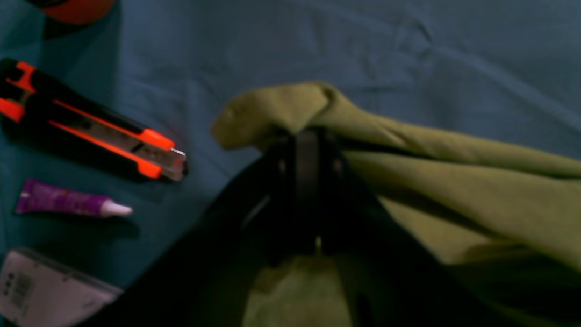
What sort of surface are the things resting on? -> They are on a dark blue-grey surface.
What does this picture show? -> A dark gripper is over a crumpled olive-coloured cloth, with an orange and black utility knife, a small purple tube and a whitish pack lying to the left.
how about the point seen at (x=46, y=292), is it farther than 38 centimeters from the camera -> no
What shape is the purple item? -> It is a small tube that narrows to a pale tip at one end.
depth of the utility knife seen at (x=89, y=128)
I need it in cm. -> 21 centimeters
